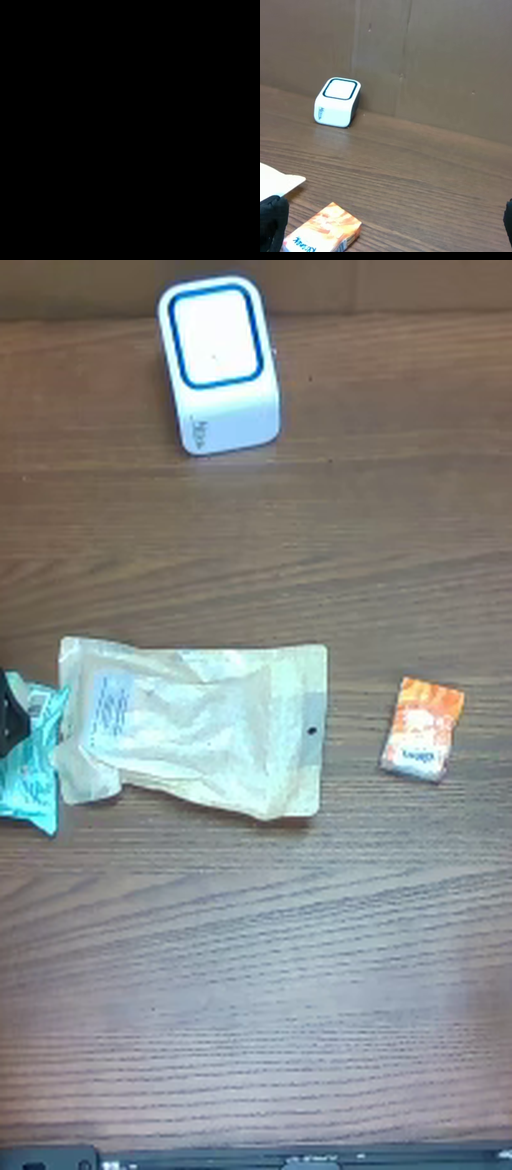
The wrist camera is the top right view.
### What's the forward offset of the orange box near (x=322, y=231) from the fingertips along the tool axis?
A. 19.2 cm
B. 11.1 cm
B

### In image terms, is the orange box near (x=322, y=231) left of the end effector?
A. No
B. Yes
B

